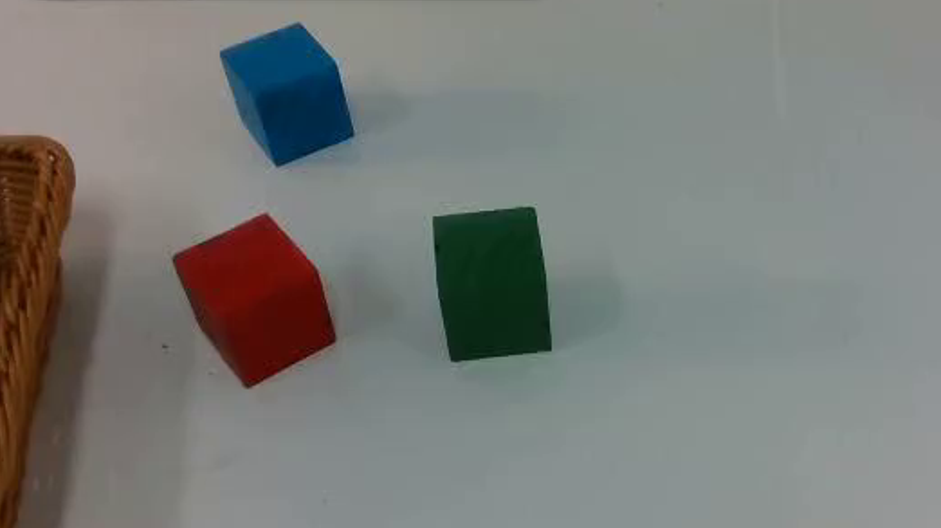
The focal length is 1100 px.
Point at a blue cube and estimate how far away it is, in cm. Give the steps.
Location: (283, 76)
Endpoints: (267, 35), (310, 151)
Apparent span = sqrt((310 - 267)^2 + (151 - 35)^2) = 124 px
True span: about 6.7 cm
Distance = focal length * true span / apparent span = 1100 * 6.7 / 124 = 59.4 cm
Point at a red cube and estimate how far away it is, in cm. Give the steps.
Location: (255, 291)
Endpoints: (226, 233), (291, 364)
Apparent span = sqrt((291 - 226)^2 + (364 - 233)^2) = 146 px
True span: about 6.7 cm
Distance = focal length * true span / apparent span = 1100 * 6.7 / 146 = 50.5 cm
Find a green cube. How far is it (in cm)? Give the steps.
Location: (487, 251)
Endpoints: (483, 211), (500, 356)
Apparent span = sqrt((500 - 483)^2 + (356 - 211)^2) = 146 px
True span: about 6.9 cm
Distance = focal length * true span / apparent span = 1100 * 6.9 / 146 = 52.0 cm
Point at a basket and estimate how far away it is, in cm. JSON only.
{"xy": [31, 170], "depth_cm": 54.1}
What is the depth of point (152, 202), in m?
0.609
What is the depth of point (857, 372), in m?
0.513
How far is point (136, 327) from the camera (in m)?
0.547
